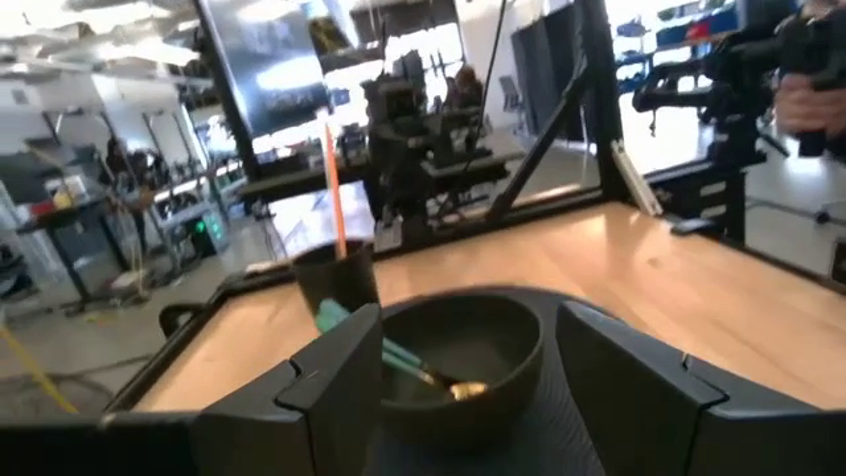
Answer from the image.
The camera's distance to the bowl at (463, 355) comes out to 37.6 centimetres.
